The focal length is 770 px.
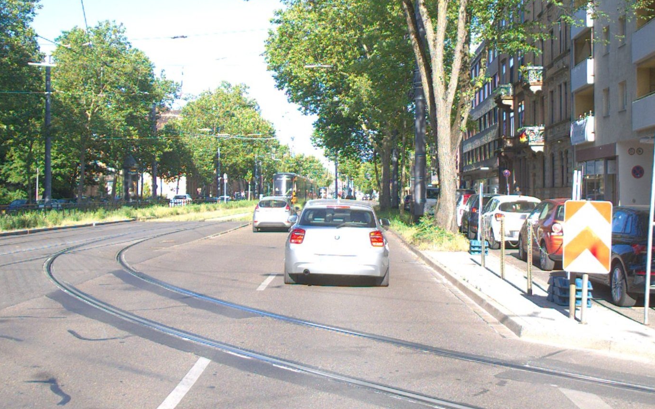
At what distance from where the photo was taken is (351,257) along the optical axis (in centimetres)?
1209

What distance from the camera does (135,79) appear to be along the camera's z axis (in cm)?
7289

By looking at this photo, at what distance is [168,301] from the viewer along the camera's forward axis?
10.8 m

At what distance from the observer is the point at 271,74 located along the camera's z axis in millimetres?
57712

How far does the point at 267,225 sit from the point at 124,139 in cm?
4722

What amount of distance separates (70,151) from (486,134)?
132ft

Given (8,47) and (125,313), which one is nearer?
(125,313)

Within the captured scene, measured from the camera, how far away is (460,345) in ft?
24.9

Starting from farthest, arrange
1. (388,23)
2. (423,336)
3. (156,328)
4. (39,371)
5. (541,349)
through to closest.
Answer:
(388,23)
(156,328)
(423,336)
(541,349)
(39,371)

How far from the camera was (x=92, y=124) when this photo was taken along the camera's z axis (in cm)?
6920

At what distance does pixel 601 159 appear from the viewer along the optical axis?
125 feet

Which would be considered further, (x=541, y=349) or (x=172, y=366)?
(x=541, y=349)

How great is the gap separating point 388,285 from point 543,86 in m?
40.0

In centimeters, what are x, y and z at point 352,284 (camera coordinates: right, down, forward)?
(41, 126, 1282)

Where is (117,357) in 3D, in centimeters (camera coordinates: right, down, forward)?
(-189, 131, 707)

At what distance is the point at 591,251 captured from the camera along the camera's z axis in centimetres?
849

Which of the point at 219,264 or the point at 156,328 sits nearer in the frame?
the point at 156,328

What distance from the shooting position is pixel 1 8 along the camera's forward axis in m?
50.9

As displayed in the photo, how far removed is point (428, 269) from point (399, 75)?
26.9 m

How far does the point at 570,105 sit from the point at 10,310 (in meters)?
38.2

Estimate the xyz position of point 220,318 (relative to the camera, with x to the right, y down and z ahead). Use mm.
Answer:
(-1263, 1283, 9176)

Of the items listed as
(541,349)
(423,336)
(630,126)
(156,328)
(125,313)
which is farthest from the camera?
(630,126)

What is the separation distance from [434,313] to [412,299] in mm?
1276
